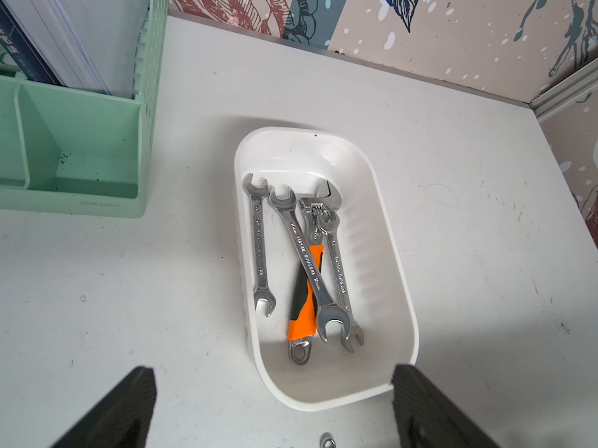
Input: What's the approach-axis offset to the orange handle near x=303, y=303 from the fingertips?
Options: 27.3 cm | 44.4 cm | 16.8 cm | 72.1 cm
Output: 16.8 cm
Input: State the lateral offset of the thin wrench near x=256, y=193 with respect to the gripper tips.
Options: left: 2.3 cm | right: 2.3 cm
Output: left: 2.3 cm
Input: How far must I translate sideways so my jaws align with the white storage box near x=287, y=156?
Output: right: 1.4 cm
